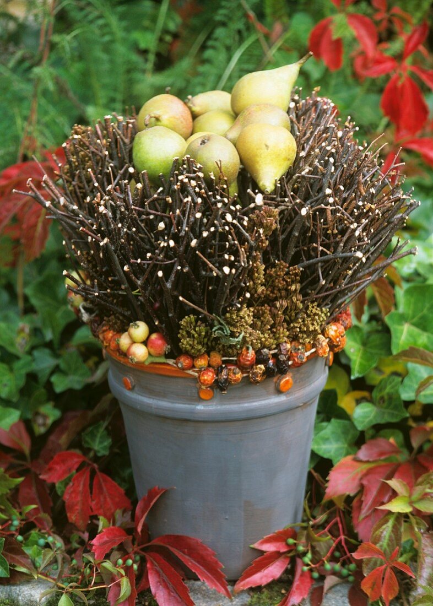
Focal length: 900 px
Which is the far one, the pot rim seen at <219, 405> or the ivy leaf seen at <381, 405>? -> the ivy leaf
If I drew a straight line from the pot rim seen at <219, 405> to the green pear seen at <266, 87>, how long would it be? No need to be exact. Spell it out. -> thirty centimetres
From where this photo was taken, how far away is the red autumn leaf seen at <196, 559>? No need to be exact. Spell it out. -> eighty-four centimetres
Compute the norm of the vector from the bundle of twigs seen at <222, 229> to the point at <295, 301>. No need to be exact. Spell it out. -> ten centimetres
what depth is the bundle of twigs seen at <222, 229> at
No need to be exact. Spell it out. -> seventy-six centimetres
